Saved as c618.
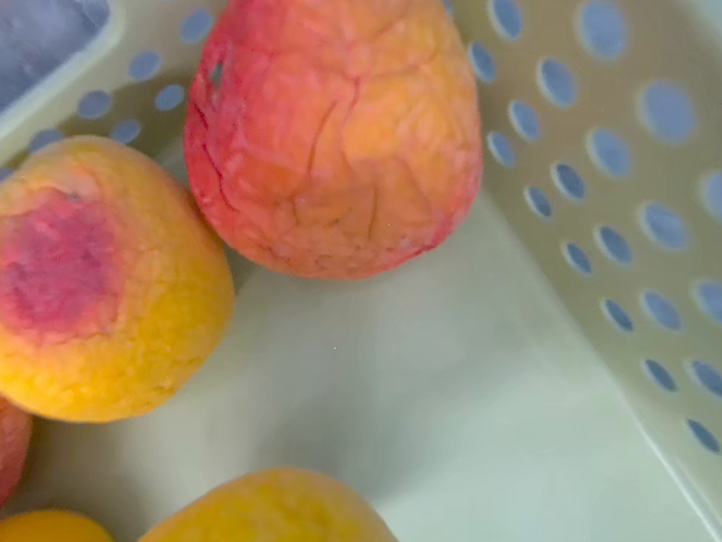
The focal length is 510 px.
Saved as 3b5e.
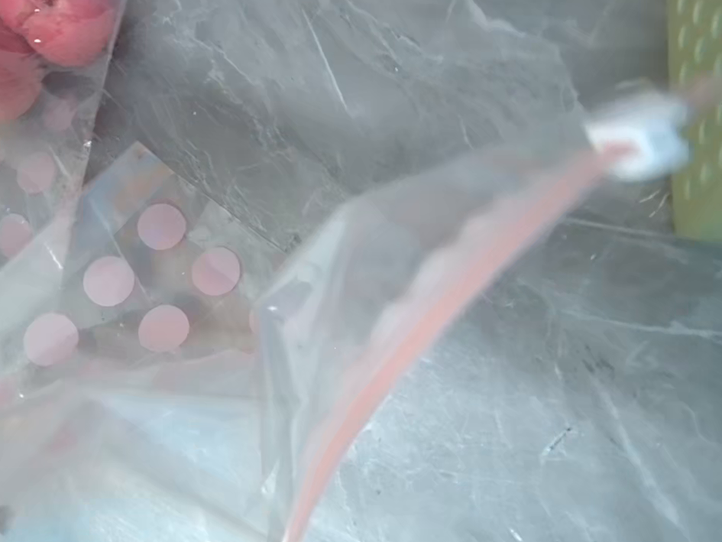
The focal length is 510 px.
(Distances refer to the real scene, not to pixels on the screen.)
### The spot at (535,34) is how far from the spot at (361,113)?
8.9cm

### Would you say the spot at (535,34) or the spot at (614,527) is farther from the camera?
the spot at (535,34)

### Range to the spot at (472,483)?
23.8cm

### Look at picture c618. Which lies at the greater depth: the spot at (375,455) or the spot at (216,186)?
the spot at (375,455)

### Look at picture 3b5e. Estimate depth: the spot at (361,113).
27.8cm

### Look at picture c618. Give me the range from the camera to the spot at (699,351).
10.8cm

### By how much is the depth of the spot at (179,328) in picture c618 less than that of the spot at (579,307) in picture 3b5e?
14.0cm

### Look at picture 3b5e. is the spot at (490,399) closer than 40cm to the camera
yes

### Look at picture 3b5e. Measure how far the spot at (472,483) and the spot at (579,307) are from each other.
8.7cm

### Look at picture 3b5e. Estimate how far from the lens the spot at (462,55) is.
27.6cm

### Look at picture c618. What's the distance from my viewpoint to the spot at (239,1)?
9.7cm

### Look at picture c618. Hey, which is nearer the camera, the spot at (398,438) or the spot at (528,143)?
the spot at (528,143)

